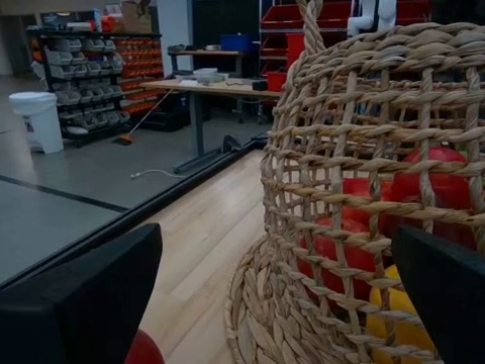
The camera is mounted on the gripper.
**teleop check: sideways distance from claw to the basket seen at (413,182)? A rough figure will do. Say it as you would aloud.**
Right by seventy-eight millimetres.

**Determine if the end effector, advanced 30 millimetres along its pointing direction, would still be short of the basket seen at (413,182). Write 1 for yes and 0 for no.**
1

